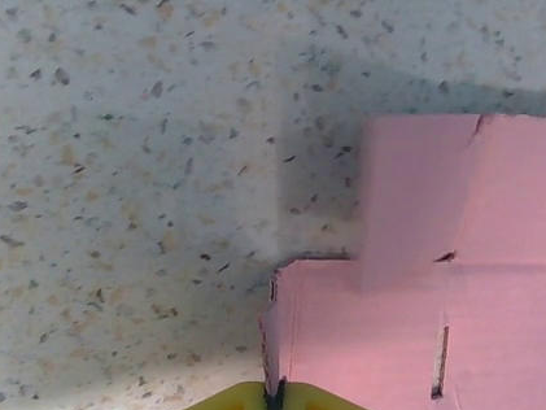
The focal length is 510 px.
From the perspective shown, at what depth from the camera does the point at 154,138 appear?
0.360 ft

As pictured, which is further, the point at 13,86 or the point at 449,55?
the point at 449,55

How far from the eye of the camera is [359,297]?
127mm

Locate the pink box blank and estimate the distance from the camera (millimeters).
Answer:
(501,296), 139 millimeters

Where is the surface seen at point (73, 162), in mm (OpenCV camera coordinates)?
(-41, -9, 105)

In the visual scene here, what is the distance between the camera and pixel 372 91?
0.124 m

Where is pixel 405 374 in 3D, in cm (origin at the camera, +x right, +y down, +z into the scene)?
(3.5, 4.5, 13.5)

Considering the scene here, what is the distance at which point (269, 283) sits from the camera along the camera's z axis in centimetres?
12.0

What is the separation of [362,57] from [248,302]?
2.52 inches

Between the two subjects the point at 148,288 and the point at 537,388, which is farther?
the point at 537,388

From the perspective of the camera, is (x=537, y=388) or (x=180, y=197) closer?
(x=180, y=197)

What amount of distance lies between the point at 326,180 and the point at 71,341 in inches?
2.67

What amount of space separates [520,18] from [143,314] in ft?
0.396

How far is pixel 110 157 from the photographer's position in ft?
0.352

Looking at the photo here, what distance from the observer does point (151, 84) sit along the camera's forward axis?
0.356ft

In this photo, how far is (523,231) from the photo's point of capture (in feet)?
0.450

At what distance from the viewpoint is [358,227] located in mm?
125

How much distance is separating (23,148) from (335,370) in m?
0.089
